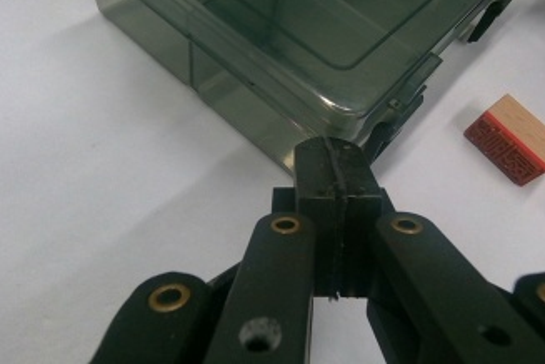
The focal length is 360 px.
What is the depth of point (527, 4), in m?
0.243
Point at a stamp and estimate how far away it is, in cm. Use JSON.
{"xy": [514, 139], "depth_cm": 15.3}
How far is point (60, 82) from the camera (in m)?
0.140
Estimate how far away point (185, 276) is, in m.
0.063
